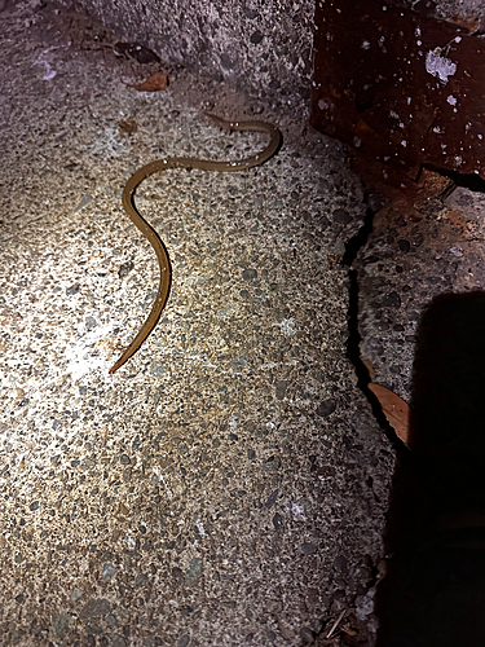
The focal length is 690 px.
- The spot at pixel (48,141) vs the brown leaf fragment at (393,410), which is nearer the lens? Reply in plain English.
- That's the brown leaf fragment at (393,410).
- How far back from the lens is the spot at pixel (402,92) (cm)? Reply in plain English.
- I'd estimate 30.3 cm.
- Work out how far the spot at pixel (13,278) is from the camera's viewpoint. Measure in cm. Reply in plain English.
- Roughly 31.8 cm from the viewpoint.
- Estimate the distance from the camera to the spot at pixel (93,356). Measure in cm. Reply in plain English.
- Looks like 30.0 cm.
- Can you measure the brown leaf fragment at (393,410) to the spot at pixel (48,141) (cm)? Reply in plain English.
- Somewhere around 22.4 cm.
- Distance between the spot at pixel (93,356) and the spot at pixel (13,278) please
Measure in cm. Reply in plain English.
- The distance is about 5.7 cm.
